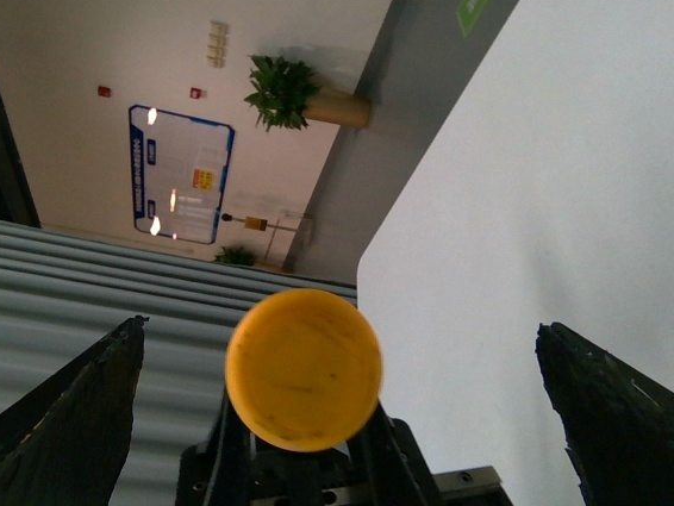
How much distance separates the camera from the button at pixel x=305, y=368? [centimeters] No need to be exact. I'd estimate 11 centimetres.
